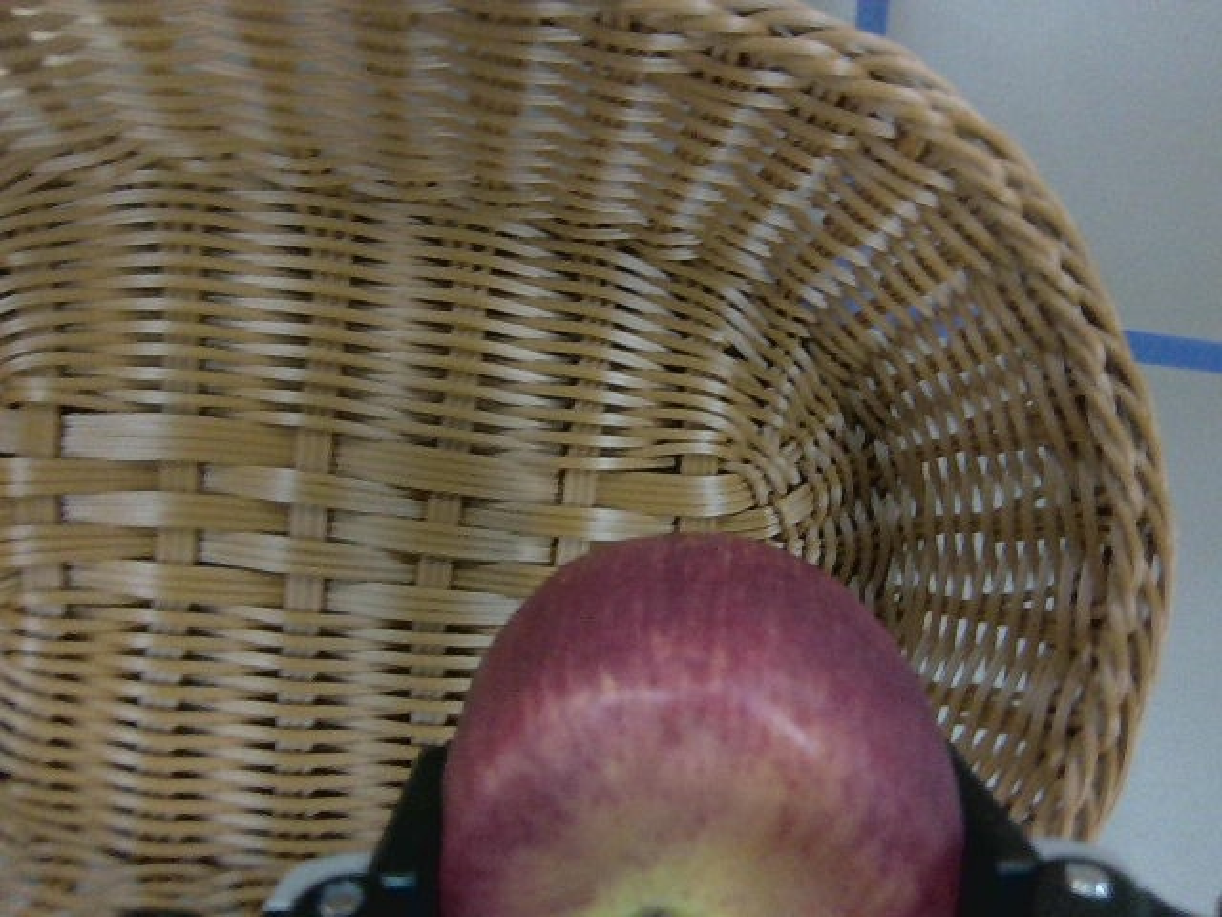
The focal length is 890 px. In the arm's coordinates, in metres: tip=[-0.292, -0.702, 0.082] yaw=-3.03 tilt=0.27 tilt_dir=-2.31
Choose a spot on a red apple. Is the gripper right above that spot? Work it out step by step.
Red apple: at (697, 736)
Going straight down, the gripper lands at: (680, 778)
Offset right in the image: about -0.012 m
Offset up in the image: about 0.020 m
Image right, in the arm's axes = (cos(yaw), sin(yaw)) = (cos(-3.03), sin(-3.03)) = (-0.994, -0.111)
Image up, in the arm's axes = (-sin(yaw), cos(yaw)) = (0.111, -0.994)
Move = offset right * image right + offset up * image up = -0.012 * (-0.994, -0.111) + 0.020 * (0.111, -0.994) = (0.014, -0.019) m
New position = tip + move = (-0.292, -0.702) + (0.014, -0.019) = (-0.278, -0.721) m
Length of the move = sqrt(0.014^2 + (-0.019)^2) = 0.024 m
Lined up (within 0.02 m)? 0.024 >= 0.02, so no
